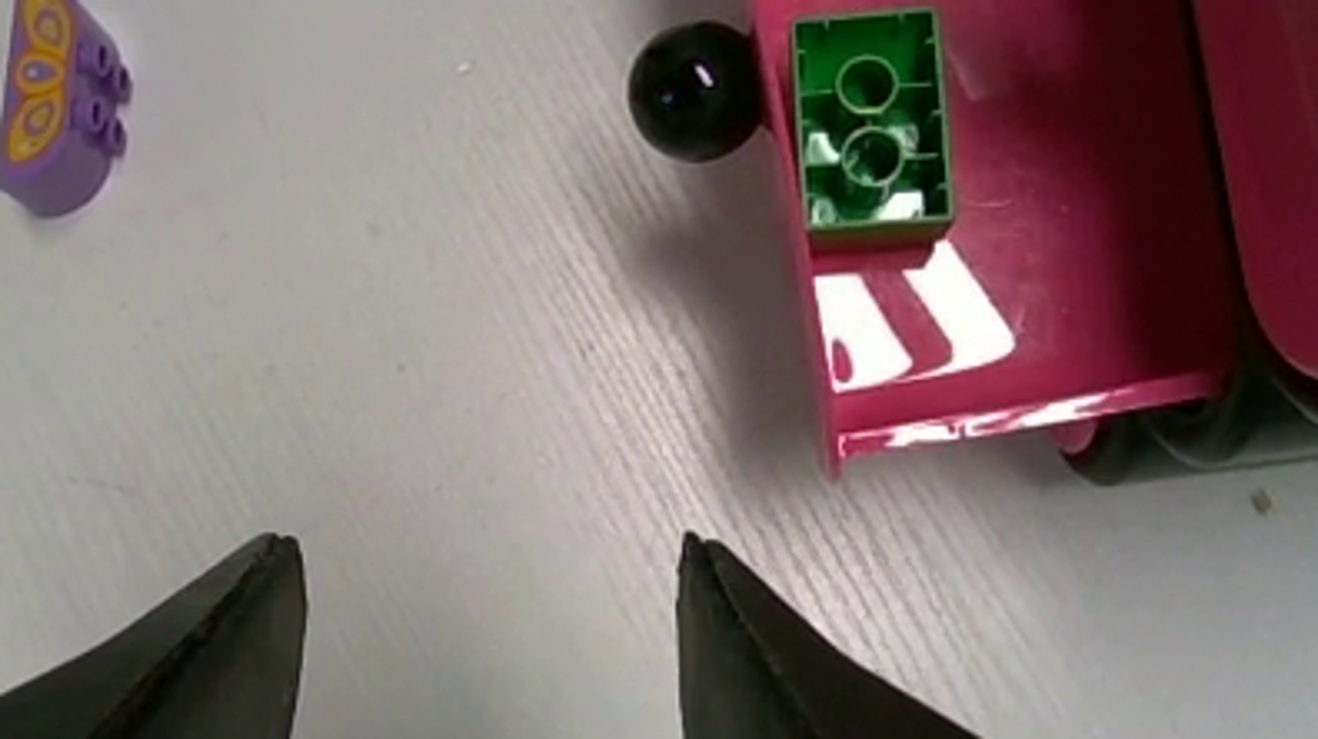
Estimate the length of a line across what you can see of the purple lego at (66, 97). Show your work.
Actual span ≈ 5.8 cm
Edges: (53, 213), (77, 5)
Span in the image = √((77 − 53)² + (213 − 5)²) = 209 px
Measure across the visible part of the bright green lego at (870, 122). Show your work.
Actual span ≈ 4.9 cm
Edges: (862, 19), (881, 241)
Span in the image = √((881 − 862)² + (241 − 19)²) = 223 px
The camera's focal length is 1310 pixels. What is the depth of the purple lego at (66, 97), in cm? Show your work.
Distance = focal length × actual span ÷ span in the image = 1310 × 5.8 ÷ 209 = 36.4 cm
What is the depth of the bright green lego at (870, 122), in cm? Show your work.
Distance = focal length × actual span ÷ span in the image = 1310 × 4.9 ÷ 223 = 28.8 cm
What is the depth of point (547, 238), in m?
0.372
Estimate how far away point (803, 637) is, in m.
0.113
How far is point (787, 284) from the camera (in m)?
0.366
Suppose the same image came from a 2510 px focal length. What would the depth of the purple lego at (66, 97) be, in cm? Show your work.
Distance = focal length × actual span ÷ span in the image = 2510 × 5.8 ÷ 209 = 69.7 cm
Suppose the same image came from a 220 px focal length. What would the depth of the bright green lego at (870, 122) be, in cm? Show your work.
Distance = focal length × actual span ÷ span in the image = 220 × 4.9 ÷ 223 = 4.8 cm
